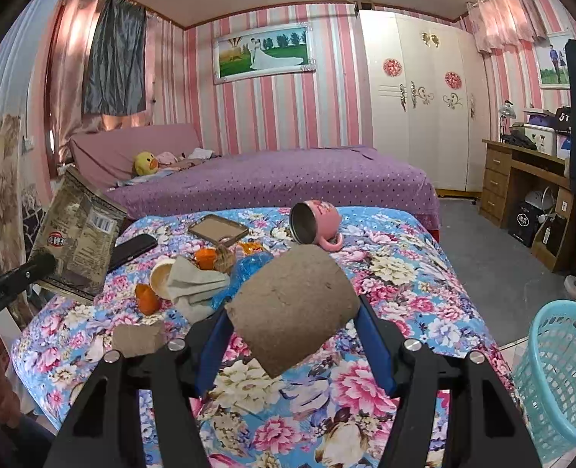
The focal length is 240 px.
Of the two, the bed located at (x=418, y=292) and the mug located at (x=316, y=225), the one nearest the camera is the bed.
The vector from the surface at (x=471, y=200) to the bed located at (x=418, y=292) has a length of 2705 millimetres.
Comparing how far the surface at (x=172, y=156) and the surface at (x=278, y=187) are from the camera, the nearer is the surface at (x=278, y=187).
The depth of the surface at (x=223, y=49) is 2357 millimetres.
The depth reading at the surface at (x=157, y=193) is 1199 millimetres.
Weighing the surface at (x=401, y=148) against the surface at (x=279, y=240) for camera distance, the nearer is the surface at (x=279, y=240).
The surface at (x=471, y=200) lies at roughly 2089 millimetres from the camera.
